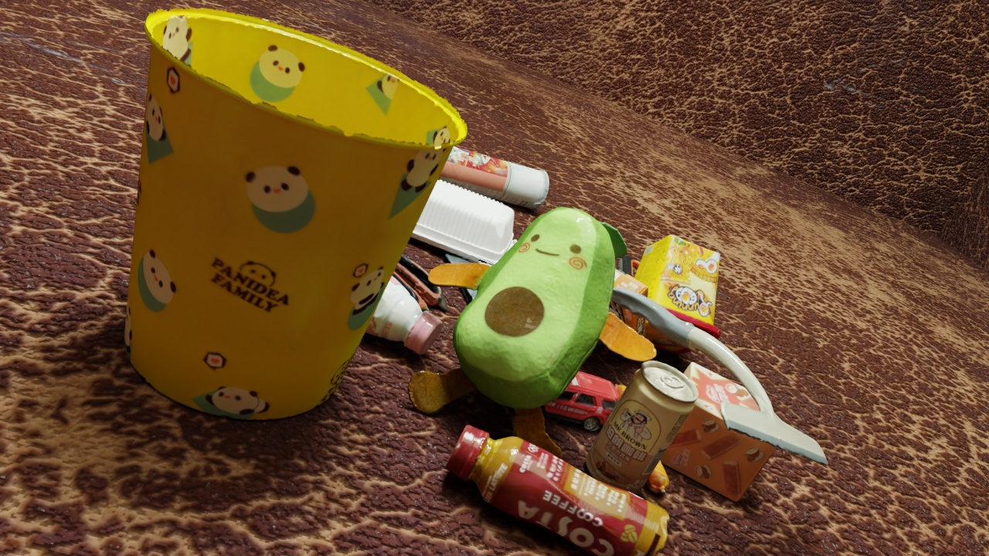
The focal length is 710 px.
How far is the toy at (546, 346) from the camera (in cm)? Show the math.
Opposite edges: (413, 404), (619, 232)
Real size ≈ 24.4 cm
Size in pixels = √((619 - 413)² + (404 - 232)²) = 268 px
Distance = focal length · real size / size in pixels = 710 · 24.4 / 268 = 64.6 cm
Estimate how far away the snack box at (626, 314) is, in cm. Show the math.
Opposite edges: (631, 275), (648, 359)
Real size ≈ 10.1 cm
Size in pixels = √((648 - 631)² + (359 - 275)²) = 86 px
Distance = focal length · real size / size in pixels = 710 · 10.1 / 86 = 83.4 cm
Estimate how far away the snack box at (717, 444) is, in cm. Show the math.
Opposite edges: (691, 363), (736, 501)
Real size ≈ 15.0 cm
Size in pixels = √((736 - 691)² + (501 - 363)²) = 145 px
Distance = focal length · real size / size in pixels = 710 · 15.0 / 145 = 73.4 cm
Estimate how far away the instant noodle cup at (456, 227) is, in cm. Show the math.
Opposite edges: (423, 208), (513, 242)
Real size ≈ 13.2 cm
Size in pixels = √((513 - 423)² + (242 - 208)²) = 96 px
Distance = focal length · real size / size in pixels = 710 · 13.2 / 96 = 97.6 cm
